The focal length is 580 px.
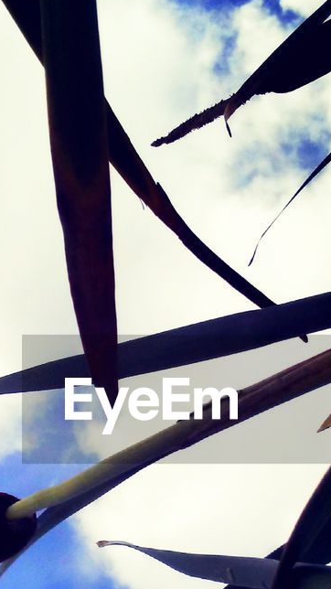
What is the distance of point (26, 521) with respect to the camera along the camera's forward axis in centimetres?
40

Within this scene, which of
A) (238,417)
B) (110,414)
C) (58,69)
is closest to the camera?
(58,69)

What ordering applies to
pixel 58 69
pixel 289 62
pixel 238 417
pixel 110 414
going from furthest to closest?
pixel 289 62 > pixel 238 417 > pixel 110 414 > pixel 58 69

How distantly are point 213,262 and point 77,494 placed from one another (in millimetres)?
203

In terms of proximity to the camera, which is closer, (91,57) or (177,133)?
(91,57)

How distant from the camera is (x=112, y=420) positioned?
373 mm

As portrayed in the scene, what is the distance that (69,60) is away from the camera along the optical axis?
0.25 m

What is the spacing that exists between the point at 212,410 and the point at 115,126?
0.64 feet

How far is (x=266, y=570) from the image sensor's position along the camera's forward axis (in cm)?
45

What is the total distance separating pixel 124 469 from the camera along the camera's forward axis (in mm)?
398

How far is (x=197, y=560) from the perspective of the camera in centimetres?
49

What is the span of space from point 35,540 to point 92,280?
0.30 meters

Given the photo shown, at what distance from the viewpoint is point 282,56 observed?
1.83ft

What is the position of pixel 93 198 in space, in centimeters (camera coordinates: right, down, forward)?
(-3, -4, 25)

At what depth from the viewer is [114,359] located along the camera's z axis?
0.28 m

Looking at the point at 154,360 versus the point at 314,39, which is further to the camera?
the point at 314,39

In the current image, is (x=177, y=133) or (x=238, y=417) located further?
(x=177, y=133)

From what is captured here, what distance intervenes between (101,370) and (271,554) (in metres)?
0.43

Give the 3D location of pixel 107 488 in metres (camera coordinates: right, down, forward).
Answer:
(-0.05, 0.16, 0.46)

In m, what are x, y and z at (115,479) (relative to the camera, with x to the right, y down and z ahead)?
(-0.04, 0.15, 0.44)

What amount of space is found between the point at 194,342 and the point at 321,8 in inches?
15.8

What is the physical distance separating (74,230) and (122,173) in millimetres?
148

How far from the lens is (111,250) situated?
0.26 meters
